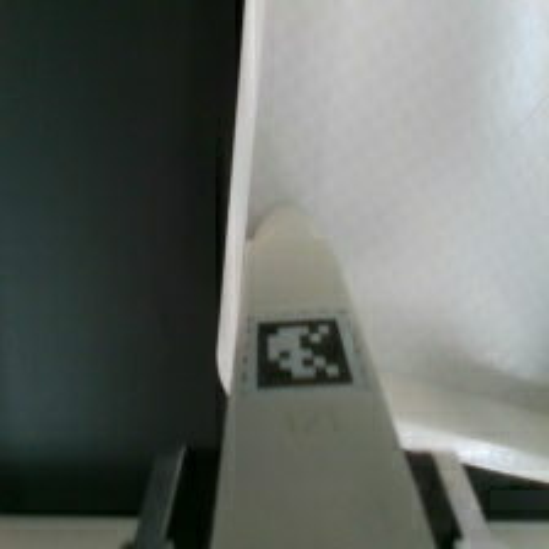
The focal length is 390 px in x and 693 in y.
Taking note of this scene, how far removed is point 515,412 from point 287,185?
0.420ft

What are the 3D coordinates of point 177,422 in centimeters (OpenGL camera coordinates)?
(-4.7, -4.0, -17.9)

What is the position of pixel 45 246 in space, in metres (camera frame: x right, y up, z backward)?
(-0.097, 0.006, -0.161)

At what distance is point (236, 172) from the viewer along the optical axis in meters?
0.158

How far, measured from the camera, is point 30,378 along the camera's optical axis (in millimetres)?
172

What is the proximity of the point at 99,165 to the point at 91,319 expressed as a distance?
39 millimetres

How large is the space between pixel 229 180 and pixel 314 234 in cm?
3.8

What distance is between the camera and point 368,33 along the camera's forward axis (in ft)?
0.498

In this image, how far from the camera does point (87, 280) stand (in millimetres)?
165

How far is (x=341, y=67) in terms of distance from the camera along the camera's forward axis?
0.504ft

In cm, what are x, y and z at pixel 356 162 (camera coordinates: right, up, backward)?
(3.3, 2.5, -16.1)

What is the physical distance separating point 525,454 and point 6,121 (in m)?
0.243

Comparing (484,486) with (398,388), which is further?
(484,486)

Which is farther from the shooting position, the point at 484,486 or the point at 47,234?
the point at 484,486

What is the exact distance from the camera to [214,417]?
0.591 ft

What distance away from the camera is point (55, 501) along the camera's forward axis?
0.183m

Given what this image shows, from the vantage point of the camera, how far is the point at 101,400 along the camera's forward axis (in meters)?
0.175

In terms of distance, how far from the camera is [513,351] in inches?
7.14

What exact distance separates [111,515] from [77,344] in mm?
52

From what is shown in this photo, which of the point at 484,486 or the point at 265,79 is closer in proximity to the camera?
the point at 265,79

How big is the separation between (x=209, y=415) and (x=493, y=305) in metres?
0.133
